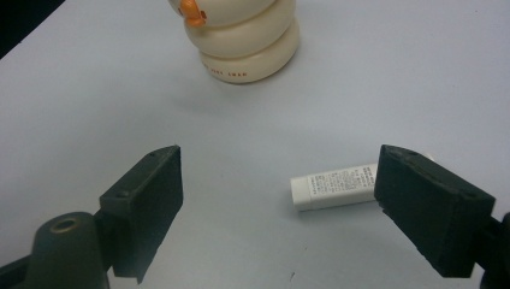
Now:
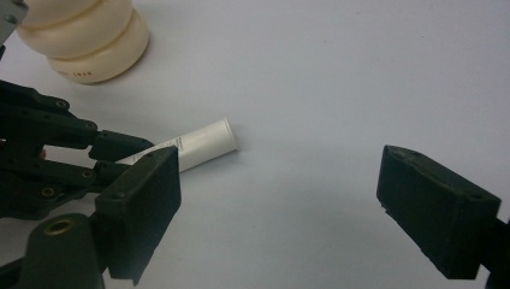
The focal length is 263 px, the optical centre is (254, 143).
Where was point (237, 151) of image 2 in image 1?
hidden
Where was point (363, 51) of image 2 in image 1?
out of view
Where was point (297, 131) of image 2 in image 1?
[507, 176]
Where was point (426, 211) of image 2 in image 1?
on the gripper
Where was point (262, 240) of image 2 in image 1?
out of view
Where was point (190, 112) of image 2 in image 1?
[354, 131]
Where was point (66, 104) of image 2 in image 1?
moved
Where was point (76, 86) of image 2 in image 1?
[218, 84]
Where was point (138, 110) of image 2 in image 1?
[291, 120]
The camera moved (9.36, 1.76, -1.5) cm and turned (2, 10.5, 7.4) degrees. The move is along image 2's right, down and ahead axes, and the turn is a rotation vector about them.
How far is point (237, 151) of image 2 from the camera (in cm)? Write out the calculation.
In image 1: hidden, so can't triangulate
Depth by eye ≈ 20.2 cm
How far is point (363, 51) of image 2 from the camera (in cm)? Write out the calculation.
In image 1: out of view, so can't triangulate
Depth by eye ≈ 23.3 cm
